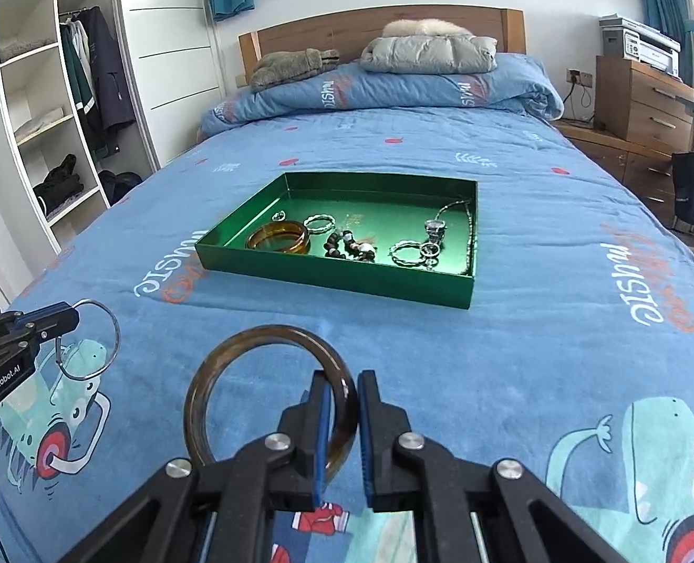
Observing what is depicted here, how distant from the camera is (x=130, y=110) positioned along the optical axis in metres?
1.14

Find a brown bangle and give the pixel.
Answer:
(265, 397)

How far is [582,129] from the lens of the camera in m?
1.09

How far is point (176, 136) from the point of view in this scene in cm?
143.1

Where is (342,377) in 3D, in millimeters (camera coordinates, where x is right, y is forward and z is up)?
(-2, 117, -36)

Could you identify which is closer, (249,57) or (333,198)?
(333,198)

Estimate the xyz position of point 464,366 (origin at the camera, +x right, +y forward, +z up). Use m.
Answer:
(0.086, 0.220, -0.062)

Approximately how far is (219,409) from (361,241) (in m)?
0.22

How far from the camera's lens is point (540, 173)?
50.4 cm

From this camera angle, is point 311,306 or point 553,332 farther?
point 311,306

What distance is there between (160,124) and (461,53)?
142.9 cm

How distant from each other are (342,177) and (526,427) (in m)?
0.41

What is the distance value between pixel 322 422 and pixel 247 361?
0.17m

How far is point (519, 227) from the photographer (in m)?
0.36

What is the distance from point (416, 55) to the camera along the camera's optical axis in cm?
99.4

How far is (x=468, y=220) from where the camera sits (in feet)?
1.25

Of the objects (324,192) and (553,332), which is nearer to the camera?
(553,332)

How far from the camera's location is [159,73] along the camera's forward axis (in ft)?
3.92
